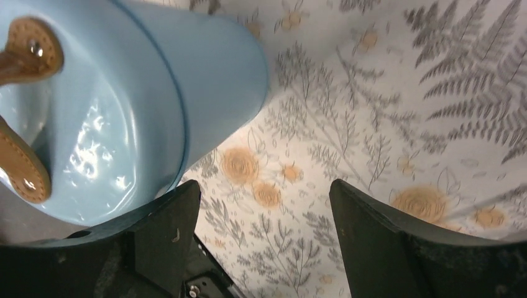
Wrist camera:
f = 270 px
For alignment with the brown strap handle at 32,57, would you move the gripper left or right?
left
